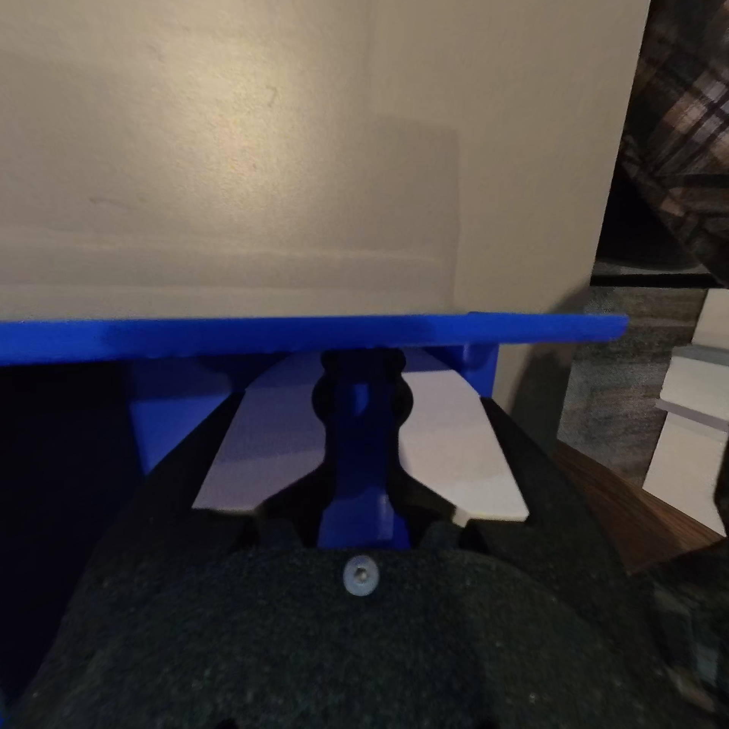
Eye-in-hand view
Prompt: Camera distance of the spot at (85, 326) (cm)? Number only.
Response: 4.1

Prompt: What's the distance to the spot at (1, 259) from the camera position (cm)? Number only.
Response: 11.2

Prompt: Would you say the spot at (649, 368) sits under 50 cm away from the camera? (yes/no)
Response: no

